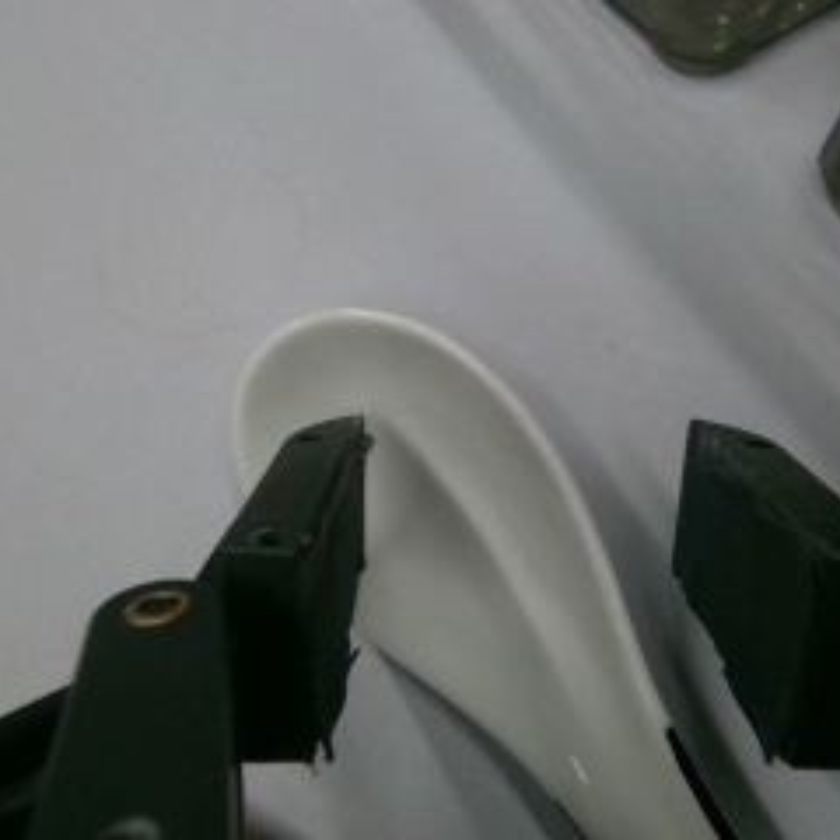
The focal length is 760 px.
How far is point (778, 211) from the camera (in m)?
0.128
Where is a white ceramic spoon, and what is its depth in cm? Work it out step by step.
Pixel: (460, 509)
Opposite edges: (397, 663), (586, 513)
Apparent size = √((586 - 397)² + (663 - 513)²) = 241 px
True size ≈ 3.0 cm
Depth = focal length · true size / apparent size = 760 · 3.0 / 241 = 9.5 cm
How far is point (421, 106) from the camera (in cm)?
14.5
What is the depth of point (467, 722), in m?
0.099
